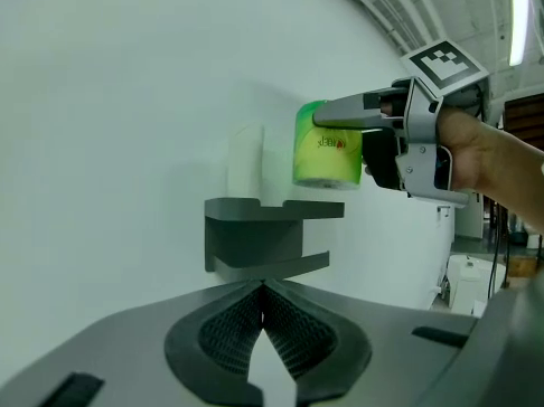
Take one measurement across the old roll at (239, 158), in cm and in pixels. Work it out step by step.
Actual size ≈ 3.7 cm
Opposite edges: (228, 158), (261, 160)
Size in pixels = √((261 − 228)² + (160 − 158)²) = 33 px
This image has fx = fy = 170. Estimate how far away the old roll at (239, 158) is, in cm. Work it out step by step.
Depth = focal length × actual size / size in pixels = 170 × 3.7 / 33 = 19.1 cm
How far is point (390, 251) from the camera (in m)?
0.45
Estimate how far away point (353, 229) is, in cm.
35.8
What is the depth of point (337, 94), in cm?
37.4
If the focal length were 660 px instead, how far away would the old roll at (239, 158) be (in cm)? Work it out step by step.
Depth = focal length × actual size / size in pixels = 660 × 3.7 / 33 = 74.0 cm
